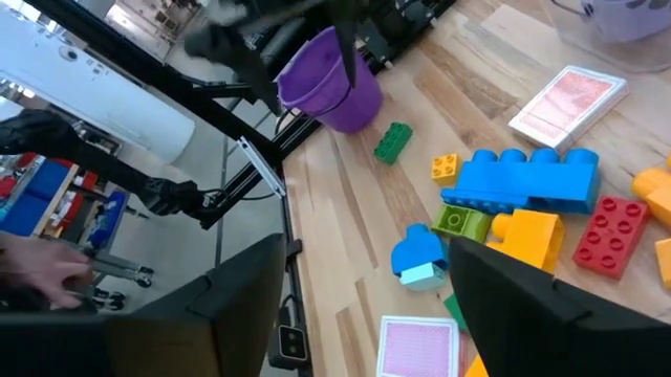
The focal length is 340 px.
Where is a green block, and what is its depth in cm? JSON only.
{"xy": [392, 142], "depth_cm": 52.1}
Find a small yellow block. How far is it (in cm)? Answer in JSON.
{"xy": [446, 168], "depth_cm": 42.6}
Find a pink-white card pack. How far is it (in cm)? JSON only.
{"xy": [417, 352], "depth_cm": 34.6}
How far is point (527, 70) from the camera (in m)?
0.439
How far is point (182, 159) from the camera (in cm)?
424.7
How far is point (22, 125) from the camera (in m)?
0.636
